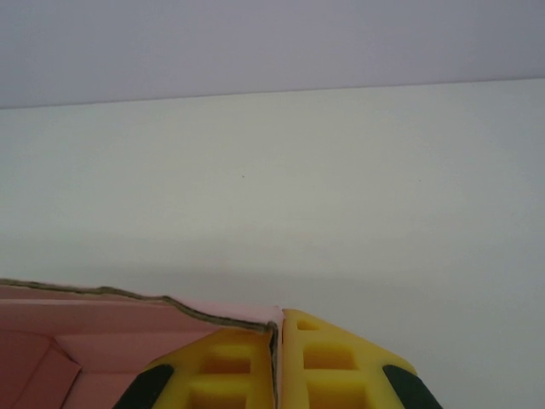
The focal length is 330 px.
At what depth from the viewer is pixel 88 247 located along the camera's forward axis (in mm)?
295

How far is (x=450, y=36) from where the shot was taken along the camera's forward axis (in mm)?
432

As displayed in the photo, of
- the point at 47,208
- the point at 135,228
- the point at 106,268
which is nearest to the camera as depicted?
the point at 106,268

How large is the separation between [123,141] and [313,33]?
0.296 m

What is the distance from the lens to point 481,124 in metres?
0.380

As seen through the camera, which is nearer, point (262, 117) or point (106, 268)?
point (106, 268)

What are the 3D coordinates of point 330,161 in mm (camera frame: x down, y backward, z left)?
(-46, -356, -60)

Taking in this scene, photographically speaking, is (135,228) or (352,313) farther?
(135,228)

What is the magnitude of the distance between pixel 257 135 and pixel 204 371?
36.5cm

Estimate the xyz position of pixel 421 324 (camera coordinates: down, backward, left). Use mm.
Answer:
(77, -211, -94)

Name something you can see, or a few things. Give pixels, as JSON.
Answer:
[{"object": "pink box", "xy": [94, 332]}]

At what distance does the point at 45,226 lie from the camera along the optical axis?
324 mm

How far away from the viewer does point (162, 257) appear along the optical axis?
0.909 feet

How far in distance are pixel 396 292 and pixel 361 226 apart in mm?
67

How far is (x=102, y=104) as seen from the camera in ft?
1.797

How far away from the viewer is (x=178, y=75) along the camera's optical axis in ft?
1.697

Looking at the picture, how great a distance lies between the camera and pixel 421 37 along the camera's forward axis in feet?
1.433

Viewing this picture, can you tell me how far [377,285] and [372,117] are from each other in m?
0.254
